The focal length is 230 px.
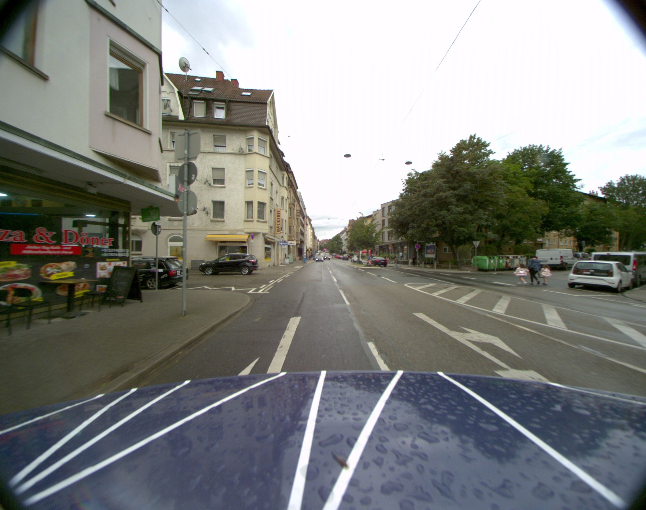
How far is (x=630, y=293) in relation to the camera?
11.5 m

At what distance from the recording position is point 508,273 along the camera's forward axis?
72.2ft

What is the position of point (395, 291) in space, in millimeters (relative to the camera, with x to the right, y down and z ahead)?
(3165, 1520, 10089)

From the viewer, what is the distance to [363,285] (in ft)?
40.6

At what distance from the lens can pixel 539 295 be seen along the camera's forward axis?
10.0 meters

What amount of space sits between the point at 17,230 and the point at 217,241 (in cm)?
1369

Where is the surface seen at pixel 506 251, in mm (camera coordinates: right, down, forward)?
(36788, -1181, 45865)

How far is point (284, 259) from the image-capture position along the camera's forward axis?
35.1 meters

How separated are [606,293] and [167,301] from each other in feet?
63.4

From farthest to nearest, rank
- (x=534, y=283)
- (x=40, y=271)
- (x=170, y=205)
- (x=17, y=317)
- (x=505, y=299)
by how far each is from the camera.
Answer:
1. (x=534, y=283)
2. (x=505, y=299)
3. (x=170, y=205)
4. (x=40, y=271)
5. (x=17, y=317)

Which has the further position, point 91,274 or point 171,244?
point 171,244

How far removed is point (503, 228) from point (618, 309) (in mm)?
22753

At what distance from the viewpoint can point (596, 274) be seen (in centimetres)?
1087

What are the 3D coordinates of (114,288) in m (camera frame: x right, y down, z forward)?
(-5.49, 0.82, 5.94)

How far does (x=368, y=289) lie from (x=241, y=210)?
1600 cm

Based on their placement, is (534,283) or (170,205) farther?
(534,283)

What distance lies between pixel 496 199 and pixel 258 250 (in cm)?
2502

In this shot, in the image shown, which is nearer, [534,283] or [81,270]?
[81,270]

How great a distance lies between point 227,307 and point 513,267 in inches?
1096

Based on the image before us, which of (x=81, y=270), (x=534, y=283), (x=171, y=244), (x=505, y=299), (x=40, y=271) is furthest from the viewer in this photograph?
(x=171, y=244)

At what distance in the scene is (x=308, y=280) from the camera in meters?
14.1

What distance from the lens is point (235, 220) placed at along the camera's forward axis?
21.8m

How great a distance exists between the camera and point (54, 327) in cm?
466
